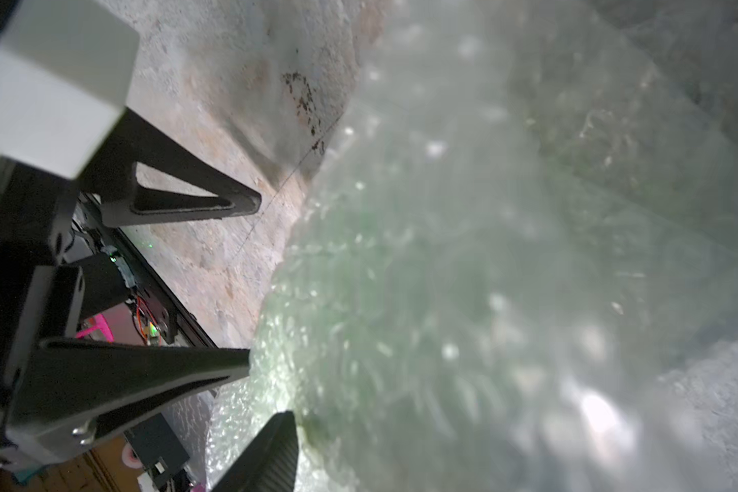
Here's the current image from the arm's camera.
Compute the depth of the bubble wrap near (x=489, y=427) in camera coordinates. I need it in centimetres.
10.5 cm
How far do I shift left or right to line up with the bubble wrap in centimetres?
3.1 cm to the right
